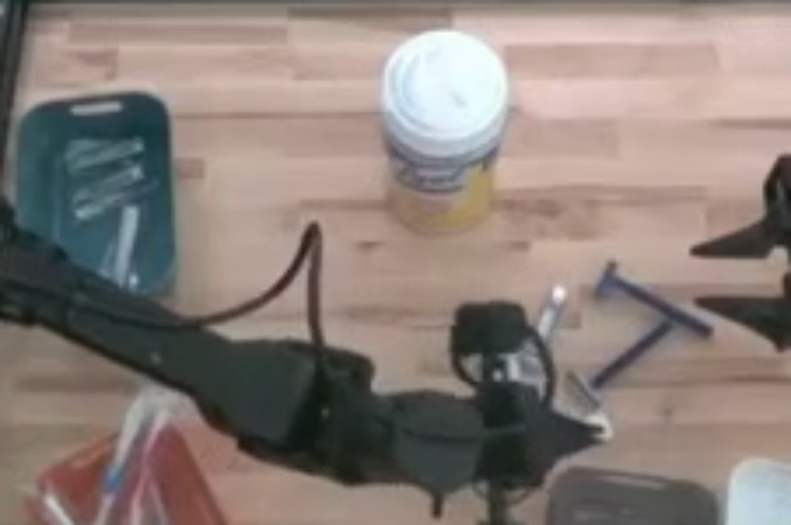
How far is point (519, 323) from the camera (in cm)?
78.3
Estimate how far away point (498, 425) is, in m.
0.715
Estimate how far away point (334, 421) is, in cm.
70.2
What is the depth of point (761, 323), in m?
0.873
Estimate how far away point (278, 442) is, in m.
0.709
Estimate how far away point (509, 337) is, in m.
0.778
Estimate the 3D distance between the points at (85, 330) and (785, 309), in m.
0.511
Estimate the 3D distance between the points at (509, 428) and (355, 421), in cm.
11.0
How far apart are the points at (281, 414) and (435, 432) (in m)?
0.107
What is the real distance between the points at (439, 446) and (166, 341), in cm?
18.2
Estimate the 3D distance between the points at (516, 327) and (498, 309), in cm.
1.7
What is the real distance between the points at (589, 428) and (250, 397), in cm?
25.5
